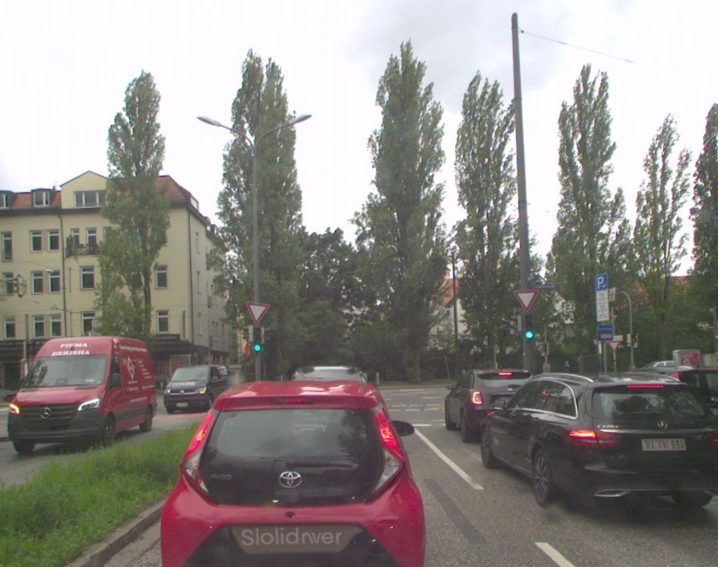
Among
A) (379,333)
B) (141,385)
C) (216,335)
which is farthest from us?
(216,335)

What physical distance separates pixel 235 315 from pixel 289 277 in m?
7.32

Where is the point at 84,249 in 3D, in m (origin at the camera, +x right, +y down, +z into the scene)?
(-26.94, -3.06, 60.31)

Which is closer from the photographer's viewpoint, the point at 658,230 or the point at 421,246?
the point at 421,246

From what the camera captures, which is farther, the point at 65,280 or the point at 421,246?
the point at 65,280

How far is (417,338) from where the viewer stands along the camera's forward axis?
52891 millimetres

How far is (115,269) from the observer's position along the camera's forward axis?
172 ft

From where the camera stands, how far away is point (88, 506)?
5.58 metres

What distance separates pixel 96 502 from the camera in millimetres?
5804

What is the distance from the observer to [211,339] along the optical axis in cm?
7142

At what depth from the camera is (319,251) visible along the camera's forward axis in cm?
7216

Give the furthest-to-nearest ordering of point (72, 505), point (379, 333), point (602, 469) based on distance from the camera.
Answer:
point (379, 333)
point (602, 469)
point (72, 505)

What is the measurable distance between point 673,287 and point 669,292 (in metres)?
3.98

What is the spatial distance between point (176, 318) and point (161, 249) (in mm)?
6805

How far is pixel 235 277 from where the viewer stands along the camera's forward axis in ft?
187

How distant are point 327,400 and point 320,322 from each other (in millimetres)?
56233

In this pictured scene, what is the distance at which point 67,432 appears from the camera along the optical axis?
1230 centimetres

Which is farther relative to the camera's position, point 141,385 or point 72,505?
point 141,385

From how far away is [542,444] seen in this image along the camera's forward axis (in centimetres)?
653

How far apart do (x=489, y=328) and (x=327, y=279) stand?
2391cm

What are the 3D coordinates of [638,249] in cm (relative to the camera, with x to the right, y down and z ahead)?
(2696, -292, 6151)

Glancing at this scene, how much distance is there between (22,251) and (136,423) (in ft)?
174

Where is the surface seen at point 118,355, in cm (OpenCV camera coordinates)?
(-579, 172, 1448)
